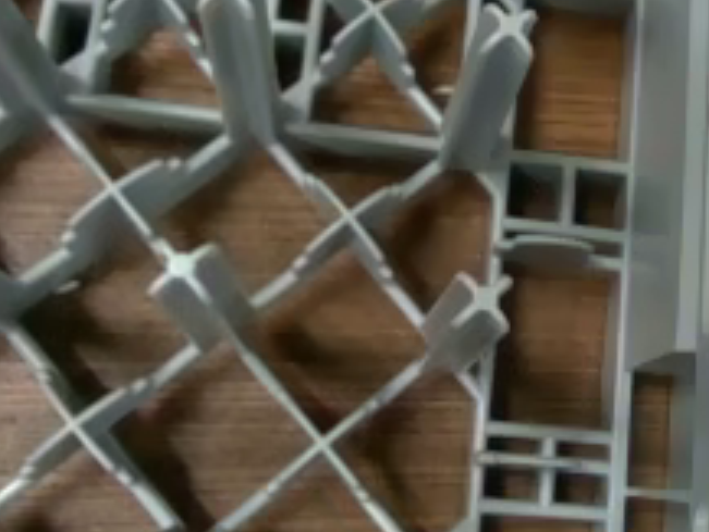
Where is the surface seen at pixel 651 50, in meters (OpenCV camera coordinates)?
(0.079, -0.058, 0.274)

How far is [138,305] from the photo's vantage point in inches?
11.05

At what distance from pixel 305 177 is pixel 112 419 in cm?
7.1

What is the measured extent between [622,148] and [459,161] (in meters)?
0.05

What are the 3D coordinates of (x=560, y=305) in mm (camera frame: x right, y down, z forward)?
(55, 10, 280)

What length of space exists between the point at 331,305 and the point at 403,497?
0.05m

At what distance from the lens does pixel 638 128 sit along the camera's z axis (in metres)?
0.28

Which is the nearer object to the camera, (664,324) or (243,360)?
(664,324)

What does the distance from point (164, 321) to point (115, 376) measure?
0.02 m

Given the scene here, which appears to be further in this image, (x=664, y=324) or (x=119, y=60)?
(x=119, y=60)

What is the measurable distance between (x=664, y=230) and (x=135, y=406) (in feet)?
0.43

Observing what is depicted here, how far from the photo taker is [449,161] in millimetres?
270

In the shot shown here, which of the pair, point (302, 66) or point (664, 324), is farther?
point (302, 66)

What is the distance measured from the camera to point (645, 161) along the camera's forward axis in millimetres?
265

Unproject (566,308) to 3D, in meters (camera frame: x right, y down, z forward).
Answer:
(0.057, 0.011, 0.280)

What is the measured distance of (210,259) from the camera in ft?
0.63

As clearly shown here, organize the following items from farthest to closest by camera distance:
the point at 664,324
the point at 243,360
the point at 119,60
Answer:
1. the point at 119,60
2. the point at 243,360
3. the point at 664,324

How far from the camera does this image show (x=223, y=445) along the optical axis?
27.2cm

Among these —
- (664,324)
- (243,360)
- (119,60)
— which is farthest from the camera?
(119,60)

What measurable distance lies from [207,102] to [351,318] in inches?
2.63

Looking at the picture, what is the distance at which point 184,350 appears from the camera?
263mm

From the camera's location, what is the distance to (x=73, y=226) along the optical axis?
256mm

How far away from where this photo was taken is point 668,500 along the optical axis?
236 mm
